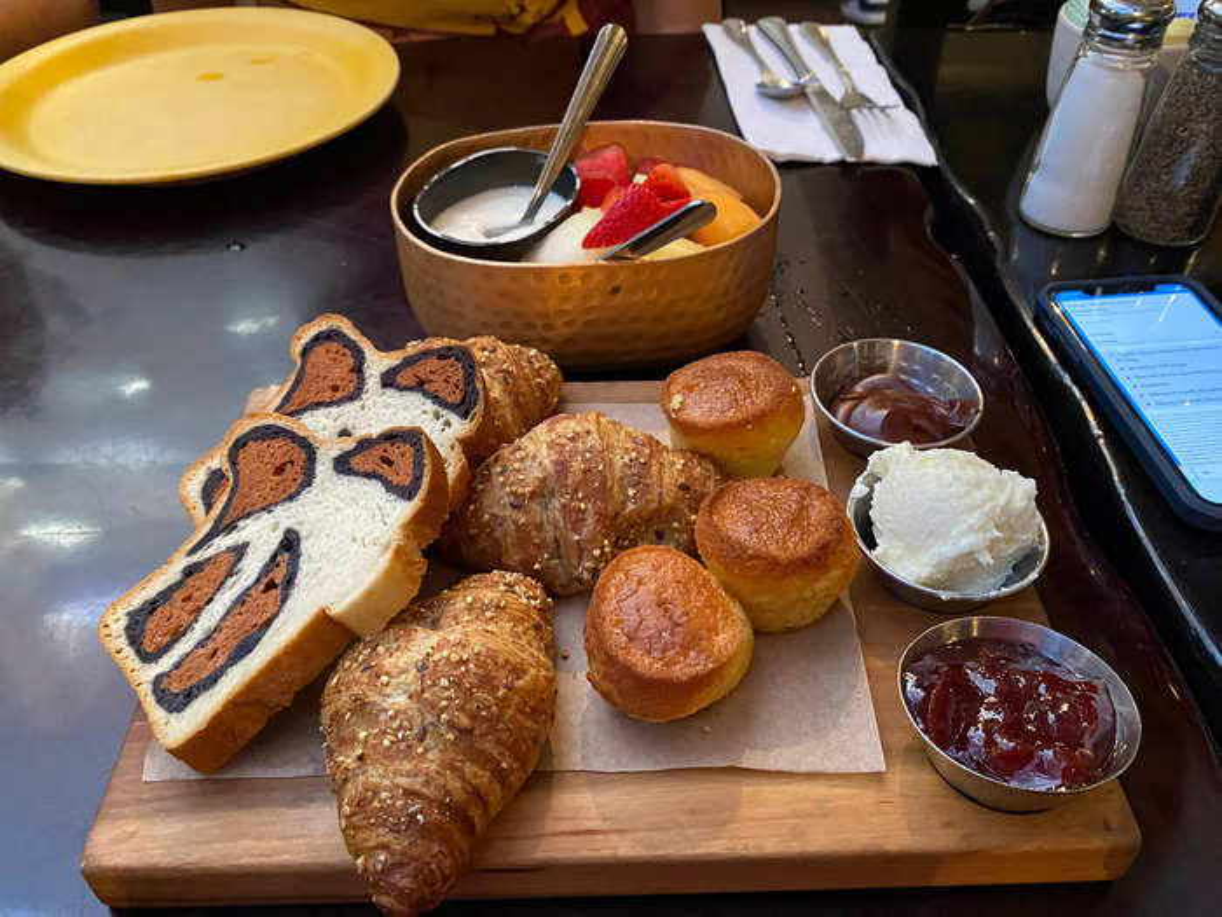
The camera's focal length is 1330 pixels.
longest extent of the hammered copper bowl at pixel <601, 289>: 5.7 inches.
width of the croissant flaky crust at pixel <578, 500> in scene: 2.3 inches.
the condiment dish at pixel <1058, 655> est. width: 2.9 inches.
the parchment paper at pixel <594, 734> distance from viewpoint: 16.1 inches.
